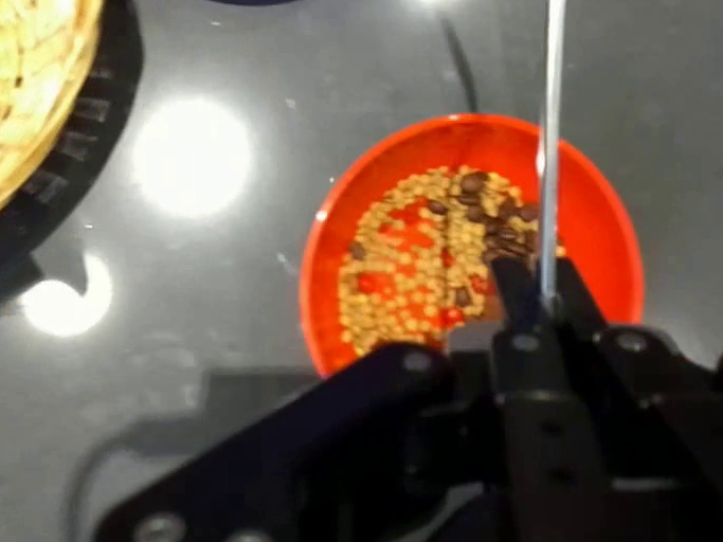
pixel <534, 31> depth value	35.7 centimetres.
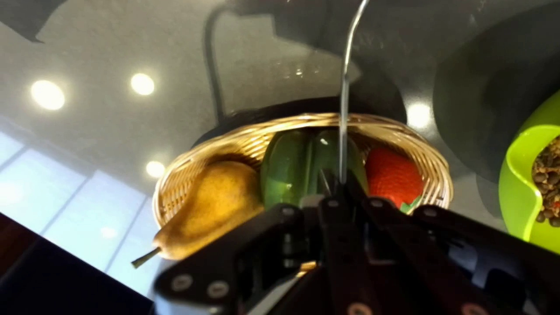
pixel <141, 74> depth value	25.4 centimetres.
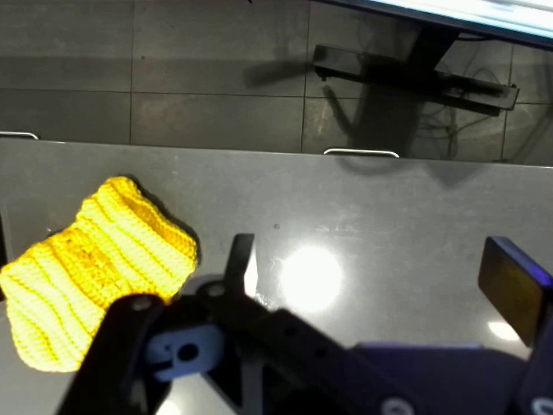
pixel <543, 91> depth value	118.2 centimetres.
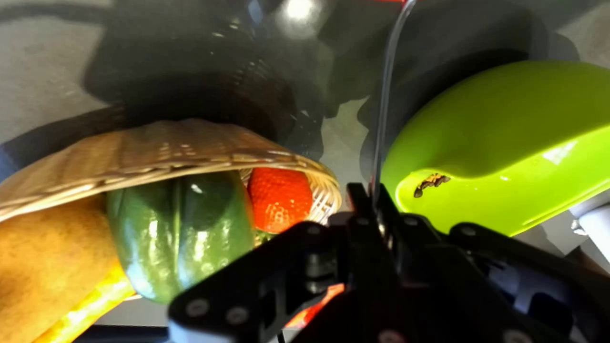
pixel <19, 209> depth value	14.1 centimetres.
